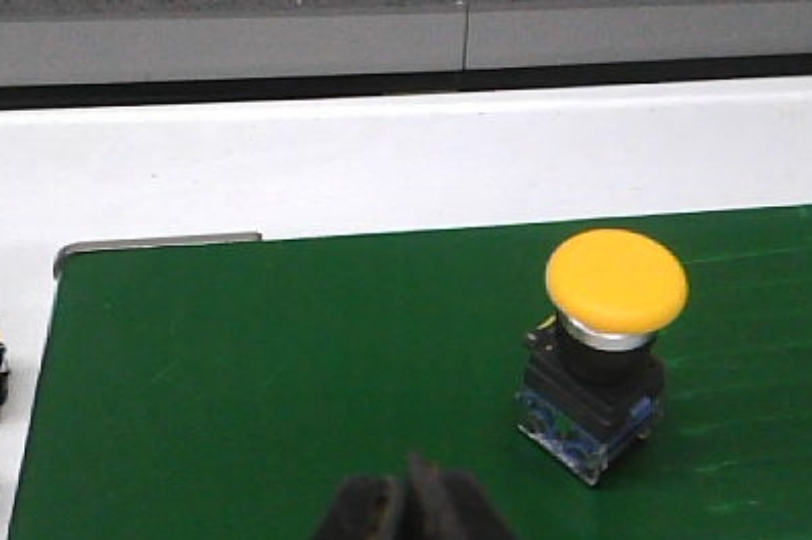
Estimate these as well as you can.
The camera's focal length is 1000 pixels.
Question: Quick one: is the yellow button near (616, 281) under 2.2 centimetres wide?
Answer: No.

